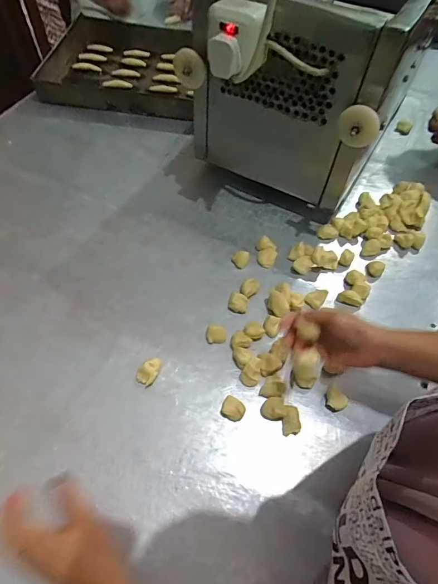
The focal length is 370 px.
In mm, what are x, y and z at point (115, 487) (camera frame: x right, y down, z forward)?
(-136, 257, 481)

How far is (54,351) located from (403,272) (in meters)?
0.644

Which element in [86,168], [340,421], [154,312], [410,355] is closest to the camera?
[410,355]

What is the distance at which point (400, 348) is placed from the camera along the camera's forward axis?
0.453 meters

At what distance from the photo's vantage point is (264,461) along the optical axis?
20.18 inches

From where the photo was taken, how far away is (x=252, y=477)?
50.0 centimetres

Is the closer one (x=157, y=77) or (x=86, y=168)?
(x=86, y=168)

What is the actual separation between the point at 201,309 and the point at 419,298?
403mm

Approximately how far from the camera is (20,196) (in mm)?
776

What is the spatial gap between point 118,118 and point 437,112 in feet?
2.521

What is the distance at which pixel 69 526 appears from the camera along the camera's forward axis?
14.61 inches

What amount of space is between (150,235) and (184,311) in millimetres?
186

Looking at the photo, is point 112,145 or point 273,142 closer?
point 273,142

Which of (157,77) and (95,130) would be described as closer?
(95,130)

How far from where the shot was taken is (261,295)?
65.3cm

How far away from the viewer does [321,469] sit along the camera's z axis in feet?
1.664

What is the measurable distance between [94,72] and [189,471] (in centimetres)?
106.5

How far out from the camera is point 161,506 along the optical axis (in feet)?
1.561

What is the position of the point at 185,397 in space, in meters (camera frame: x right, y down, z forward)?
(-0.050, 0.158, 0.550)

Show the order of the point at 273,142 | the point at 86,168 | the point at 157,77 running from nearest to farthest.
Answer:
the point at 273,142 < the point at 86,168 < the point at 157,77

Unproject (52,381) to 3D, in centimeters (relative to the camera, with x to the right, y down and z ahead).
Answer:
(-25.0, 13.4, 54.8)

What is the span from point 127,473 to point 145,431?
58 mm

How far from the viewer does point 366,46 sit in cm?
51.4
